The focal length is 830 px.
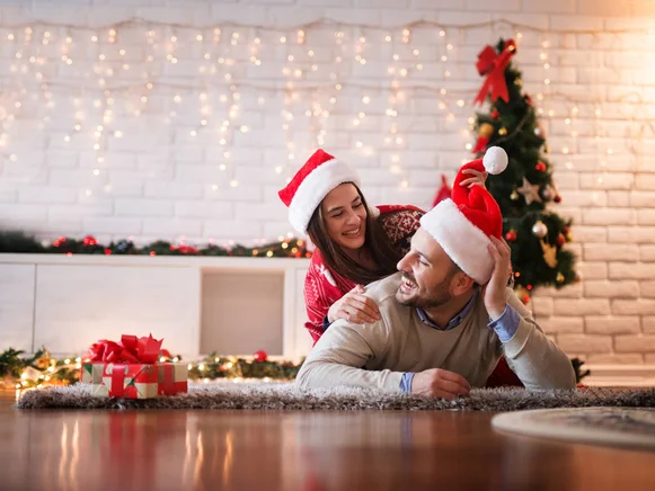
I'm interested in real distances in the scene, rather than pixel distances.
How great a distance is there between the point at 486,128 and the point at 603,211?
3.70ft

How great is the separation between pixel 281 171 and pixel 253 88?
0.53m

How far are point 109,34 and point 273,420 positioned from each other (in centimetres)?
399

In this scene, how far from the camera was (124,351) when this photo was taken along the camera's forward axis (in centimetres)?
182

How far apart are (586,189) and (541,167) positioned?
0.86m

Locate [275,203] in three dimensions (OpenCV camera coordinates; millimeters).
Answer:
(-304, -248, 4876)

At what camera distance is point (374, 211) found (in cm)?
268

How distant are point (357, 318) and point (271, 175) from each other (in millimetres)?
2952

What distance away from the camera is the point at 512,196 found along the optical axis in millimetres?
4232

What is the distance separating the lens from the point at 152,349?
71.0 inches

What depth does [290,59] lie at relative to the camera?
497cm

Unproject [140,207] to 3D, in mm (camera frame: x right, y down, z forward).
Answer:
(-1082, -218, 4807)

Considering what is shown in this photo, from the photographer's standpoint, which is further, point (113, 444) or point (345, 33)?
point (345, 33)

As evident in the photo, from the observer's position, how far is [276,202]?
4876 millimetres

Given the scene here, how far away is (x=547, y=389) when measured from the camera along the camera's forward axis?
1.96 metres

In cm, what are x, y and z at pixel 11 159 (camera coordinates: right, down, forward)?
(-182, -50, 479)

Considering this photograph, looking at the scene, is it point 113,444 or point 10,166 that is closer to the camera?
point 113,444

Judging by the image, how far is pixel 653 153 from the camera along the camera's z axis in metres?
5.09

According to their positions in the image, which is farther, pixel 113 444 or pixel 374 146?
pixel 374 146

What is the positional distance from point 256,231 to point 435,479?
4117 mm

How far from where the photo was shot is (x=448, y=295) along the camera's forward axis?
1.98 meters
